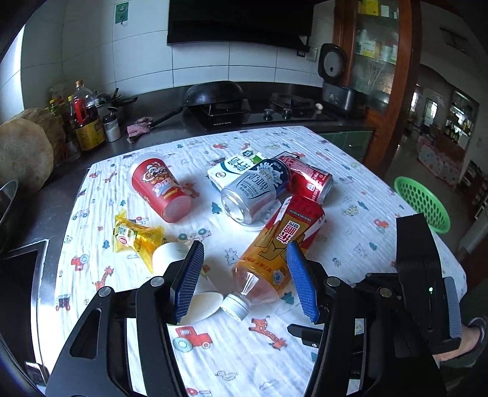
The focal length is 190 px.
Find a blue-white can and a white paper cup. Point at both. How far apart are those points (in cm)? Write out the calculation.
Blue-white can: pixel (256, 189), depth ≈ 26.4 cm
White paper cup: pixel (207, 299), depth ≈ 16.6 cm
Offset across the image ≈ 12.5 cm
Depth offset = 26.4 - 16.6 = 9.8 cm
Straight-line distance = √(offset across the image² + depth offset²) = √(12.5² + 9.8²) = 15.9 cm
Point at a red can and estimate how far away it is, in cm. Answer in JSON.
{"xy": [149, 178], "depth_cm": 27.9}
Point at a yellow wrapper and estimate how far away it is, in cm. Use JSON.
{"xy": [129, 234], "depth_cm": 20.9}
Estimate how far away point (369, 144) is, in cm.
111.0
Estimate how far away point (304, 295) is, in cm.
8.1
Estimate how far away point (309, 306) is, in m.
0.07
